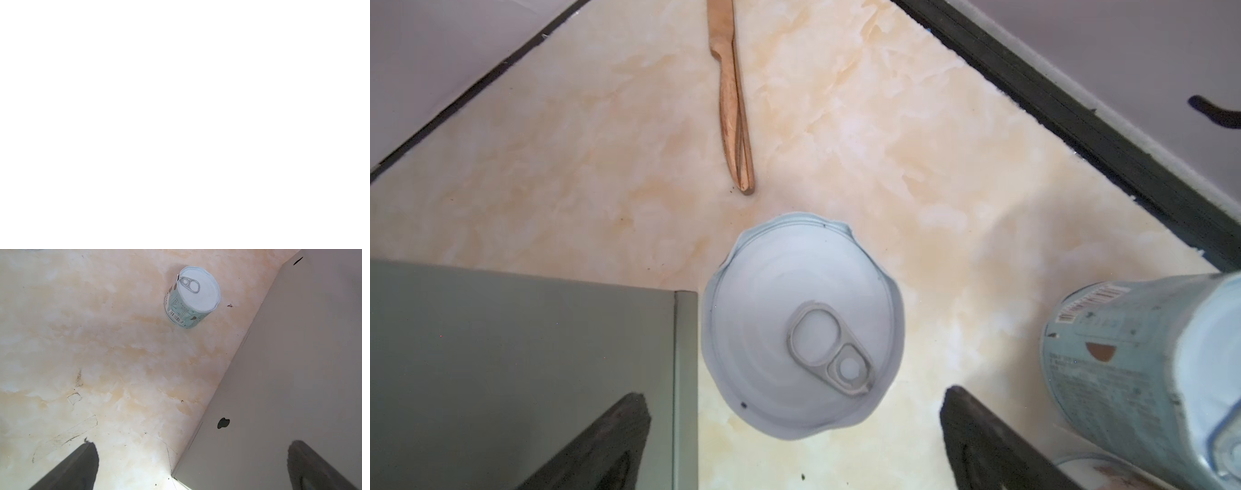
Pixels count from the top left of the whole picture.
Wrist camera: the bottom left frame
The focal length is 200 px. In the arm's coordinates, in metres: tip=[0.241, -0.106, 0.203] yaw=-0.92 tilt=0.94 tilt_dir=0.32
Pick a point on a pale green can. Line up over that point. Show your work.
Pale green can: at (192, 297)
Spot straight below the gripper: (126, 440)
Offset right in the picture ≈ 0.065 m
Offset up in the picture ≈ 0.182 m
Picture right, in the arm's axes = (cos(yaw), sin(yaw)) = (cos(-0.92), sin(-0.92)) = (0.606, -0.796)
Picture up, in the arm's axes = (-sin(yaw), cos(yaw)) = (0.796, 0.606)
Move = offset right × picture right + offset up × picture up = 0.065 × (0.606, -0.796) + 0.182 × (0.796, 0.606) = (0.184, 0.059) m
Target = tip + move = (0.241, -0.106) + (0.184, 0.059) = (0.425, -0.047) m
Distance to move = √(0.184² + 0.059²) = 0.193 m
Lined up already (within 0.02 m)? 0.193 ≥ 0.02, so no
